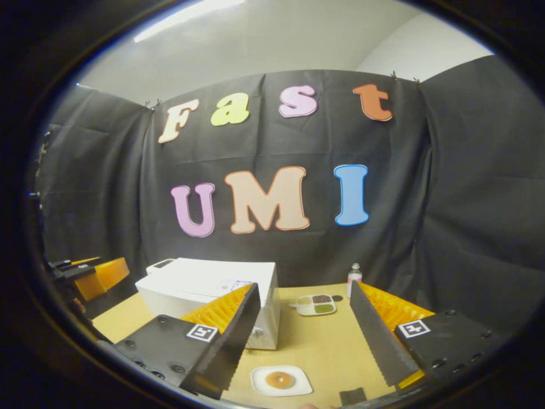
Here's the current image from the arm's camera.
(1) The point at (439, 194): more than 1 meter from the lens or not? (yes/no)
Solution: No
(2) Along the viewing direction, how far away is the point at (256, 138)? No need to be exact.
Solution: I'd estimate 0.83 meters.
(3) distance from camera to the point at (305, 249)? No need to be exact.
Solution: That's 0.82 meters.
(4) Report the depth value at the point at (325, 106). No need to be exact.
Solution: It's about 0.77 meters away.
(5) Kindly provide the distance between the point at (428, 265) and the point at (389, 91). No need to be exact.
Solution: Best guess: 1.13 meters.
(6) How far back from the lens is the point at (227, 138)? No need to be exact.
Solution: Maybe 0.85 meters.
